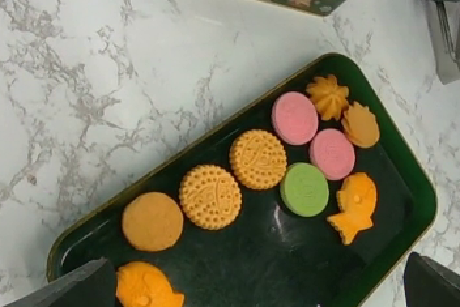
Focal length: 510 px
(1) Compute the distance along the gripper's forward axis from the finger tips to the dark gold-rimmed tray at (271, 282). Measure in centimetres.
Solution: around 12.8 cm
